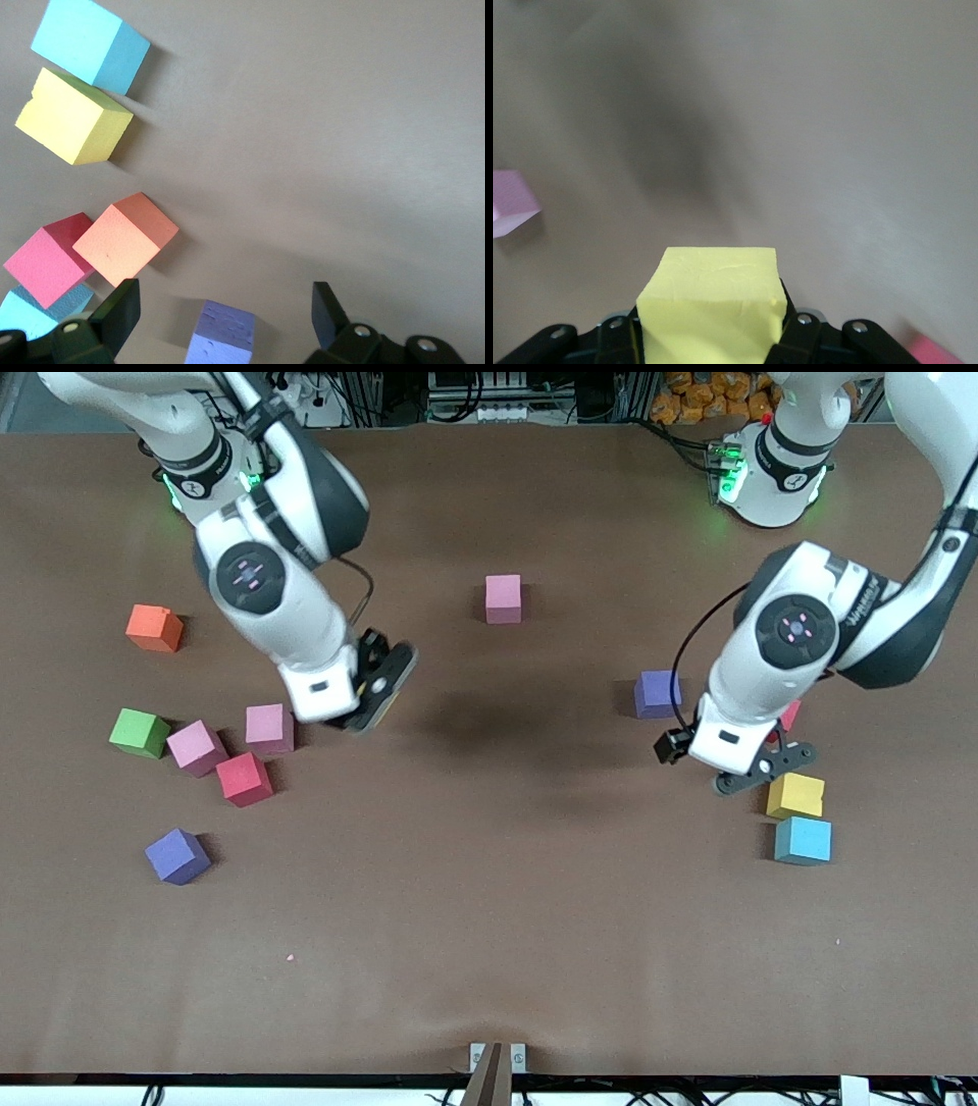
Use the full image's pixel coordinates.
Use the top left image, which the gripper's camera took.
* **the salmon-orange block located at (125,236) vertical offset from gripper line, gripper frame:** Up 0.7 centimeters.
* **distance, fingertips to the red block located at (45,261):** 21.2 centimeters.
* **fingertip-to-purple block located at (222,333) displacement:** Left 1.2 centimeters, down 9.7 centimeters and forward 12.0 centimeters.
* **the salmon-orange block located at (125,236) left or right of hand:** Left.
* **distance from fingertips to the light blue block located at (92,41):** 22.7 centimeters.
